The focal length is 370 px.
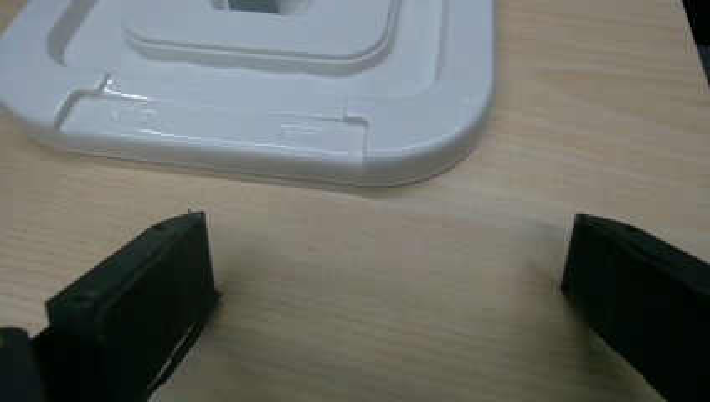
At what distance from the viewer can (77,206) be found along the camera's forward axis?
4.25 inches

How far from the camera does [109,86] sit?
0.12 meters

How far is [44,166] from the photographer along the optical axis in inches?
4.50

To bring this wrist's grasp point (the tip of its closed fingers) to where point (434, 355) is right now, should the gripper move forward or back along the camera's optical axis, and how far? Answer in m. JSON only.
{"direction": "back", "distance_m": 0.023}

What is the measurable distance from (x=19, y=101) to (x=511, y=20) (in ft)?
0.57

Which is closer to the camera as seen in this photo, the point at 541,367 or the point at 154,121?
the point at 541,367

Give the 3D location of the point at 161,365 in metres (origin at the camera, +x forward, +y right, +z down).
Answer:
(0.066, -0.035, 0.030)

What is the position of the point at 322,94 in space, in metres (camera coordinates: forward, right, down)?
(0.120, -0.011, -0.035)

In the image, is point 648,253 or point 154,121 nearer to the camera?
point 648,253

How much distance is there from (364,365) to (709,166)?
12.4 centimetres

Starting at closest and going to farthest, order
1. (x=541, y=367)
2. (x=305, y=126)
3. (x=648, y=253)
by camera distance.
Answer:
(x=648, y=253), (x=541, y=367), (x=305, y=126)

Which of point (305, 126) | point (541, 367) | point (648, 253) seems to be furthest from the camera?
point (305, 126)

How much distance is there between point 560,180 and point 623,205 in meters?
0.02

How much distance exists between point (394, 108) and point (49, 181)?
10.9cm

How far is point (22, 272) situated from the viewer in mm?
99

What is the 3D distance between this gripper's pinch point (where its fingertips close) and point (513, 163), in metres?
0.04

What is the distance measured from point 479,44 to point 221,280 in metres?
0.11

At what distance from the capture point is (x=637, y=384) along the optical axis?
0.281 feet

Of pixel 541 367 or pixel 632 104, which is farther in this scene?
pixel 632 104

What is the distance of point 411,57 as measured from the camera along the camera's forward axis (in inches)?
4.99

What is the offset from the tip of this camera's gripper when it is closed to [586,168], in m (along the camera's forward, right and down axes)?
(0.002, 0.065, -0.017)

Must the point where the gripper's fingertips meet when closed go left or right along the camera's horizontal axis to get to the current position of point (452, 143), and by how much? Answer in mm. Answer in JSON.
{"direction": "right", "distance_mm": 20}

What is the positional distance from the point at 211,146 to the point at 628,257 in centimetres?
10.4

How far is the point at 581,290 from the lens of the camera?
7.9 centimetres

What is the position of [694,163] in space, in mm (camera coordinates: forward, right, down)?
(115, 108, -12)

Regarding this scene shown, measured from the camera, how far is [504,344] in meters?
0.09

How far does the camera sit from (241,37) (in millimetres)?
124
